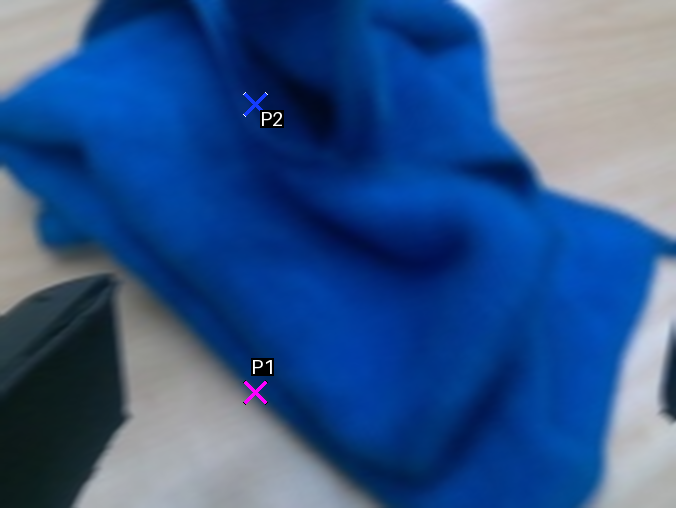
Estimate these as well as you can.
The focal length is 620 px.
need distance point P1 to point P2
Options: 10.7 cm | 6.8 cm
6.8 cm
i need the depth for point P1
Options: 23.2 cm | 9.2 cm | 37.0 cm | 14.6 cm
14.6 cm
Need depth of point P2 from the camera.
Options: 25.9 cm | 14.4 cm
14.4 cm
